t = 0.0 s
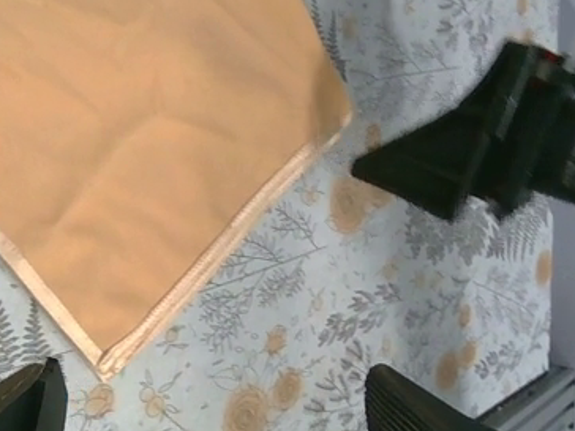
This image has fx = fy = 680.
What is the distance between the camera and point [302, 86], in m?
roughly 0.460m
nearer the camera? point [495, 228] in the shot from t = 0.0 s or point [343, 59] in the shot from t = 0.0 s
point [343, 59] in the shot from t = 0.0 s
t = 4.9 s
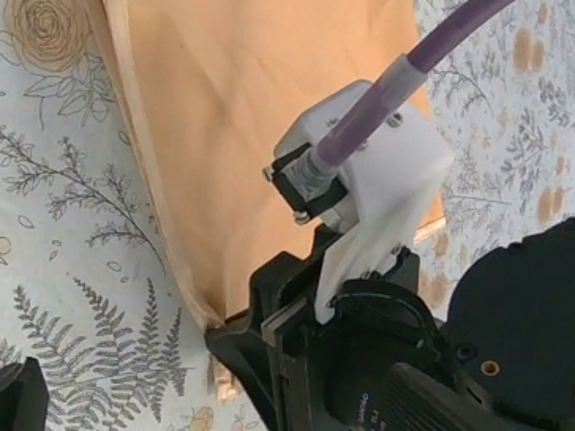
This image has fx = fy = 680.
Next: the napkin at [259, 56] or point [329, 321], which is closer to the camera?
point [329, 321]
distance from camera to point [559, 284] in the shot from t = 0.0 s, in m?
roughly 0.866m
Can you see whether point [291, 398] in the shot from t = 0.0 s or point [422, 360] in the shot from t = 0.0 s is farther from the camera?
point [422, 360] in the shot from t = 0.0 s
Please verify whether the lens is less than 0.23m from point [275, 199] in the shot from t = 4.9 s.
no
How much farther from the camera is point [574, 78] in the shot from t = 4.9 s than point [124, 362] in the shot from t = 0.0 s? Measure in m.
0.428m
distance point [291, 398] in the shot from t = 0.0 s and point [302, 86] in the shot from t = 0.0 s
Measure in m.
roughly 0.212m
